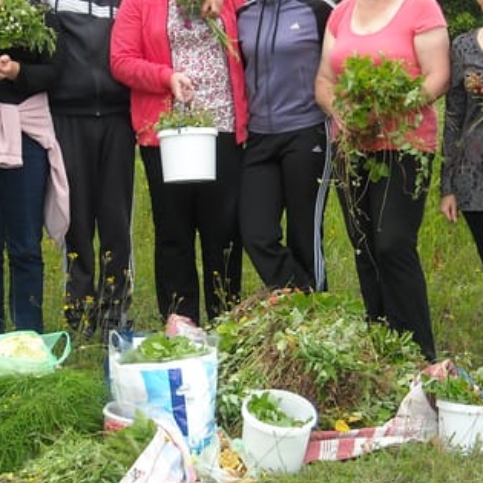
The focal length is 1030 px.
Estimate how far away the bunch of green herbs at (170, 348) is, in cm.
393.2
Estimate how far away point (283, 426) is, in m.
3.73
